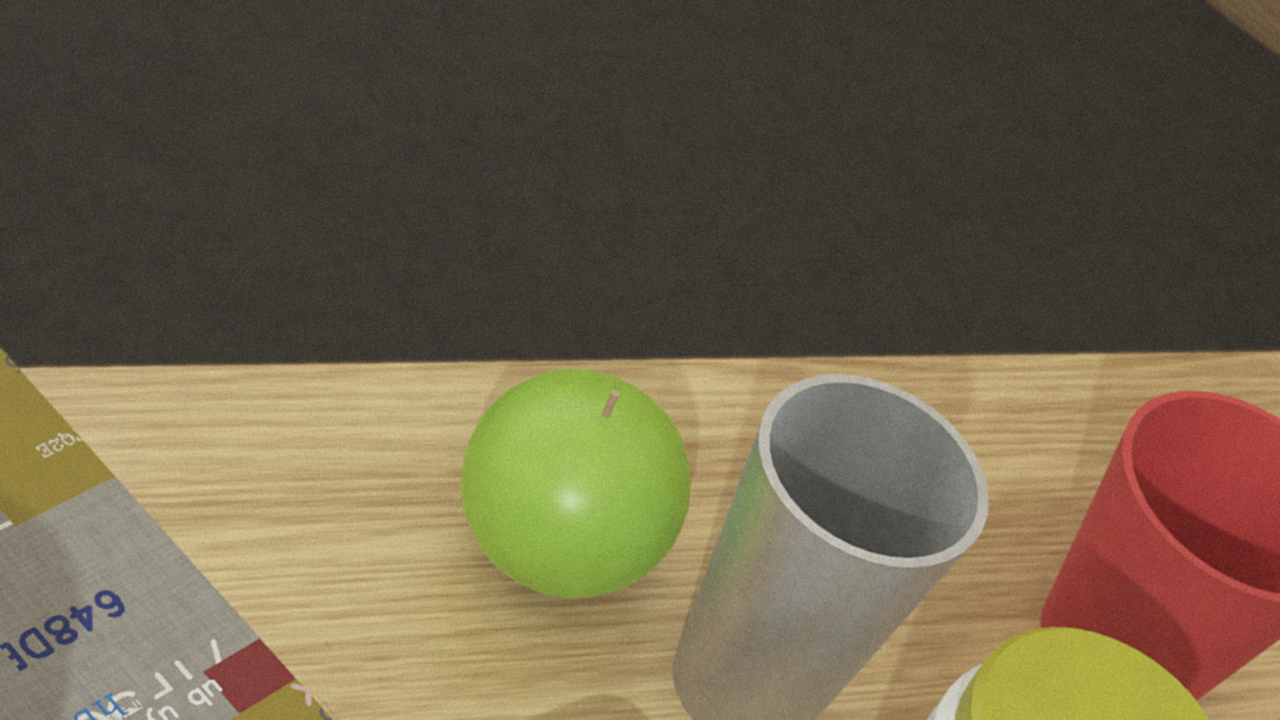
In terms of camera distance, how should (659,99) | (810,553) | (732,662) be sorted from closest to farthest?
(810,553)
(732,662)
(659,99)

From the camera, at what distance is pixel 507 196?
7.132 ft

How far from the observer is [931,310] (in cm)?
225.5

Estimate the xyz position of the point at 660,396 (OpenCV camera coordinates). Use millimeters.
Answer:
(7, 13, 705)

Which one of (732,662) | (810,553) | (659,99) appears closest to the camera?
(810,553)

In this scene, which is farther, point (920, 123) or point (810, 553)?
point (920, 123)

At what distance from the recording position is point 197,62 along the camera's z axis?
2.171 meters

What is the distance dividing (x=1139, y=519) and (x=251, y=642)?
26.7 centimetres

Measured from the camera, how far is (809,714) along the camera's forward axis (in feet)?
1.981

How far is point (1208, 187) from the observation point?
2.577 m

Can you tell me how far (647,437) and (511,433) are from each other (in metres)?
0.040

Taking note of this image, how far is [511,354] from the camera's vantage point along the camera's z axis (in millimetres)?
2019

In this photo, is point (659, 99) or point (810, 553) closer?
point (810, 553)

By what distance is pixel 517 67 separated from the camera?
2.326 metres

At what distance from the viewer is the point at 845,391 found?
57.8cm

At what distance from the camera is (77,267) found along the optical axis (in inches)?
75.87

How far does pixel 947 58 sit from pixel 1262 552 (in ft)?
6.517

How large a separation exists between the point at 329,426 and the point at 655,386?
120mm

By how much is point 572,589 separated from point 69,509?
151 mm

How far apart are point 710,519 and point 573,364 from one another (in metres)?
0.075

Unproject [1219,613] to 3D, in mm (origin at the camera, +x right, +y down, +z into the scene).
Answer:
(175, 76, 612)

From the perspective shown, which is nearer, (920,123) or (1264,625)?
(1264,625)

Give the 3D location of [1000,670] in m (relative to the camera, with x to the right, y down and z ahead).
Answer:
(0.091, 0.078, 0.512)
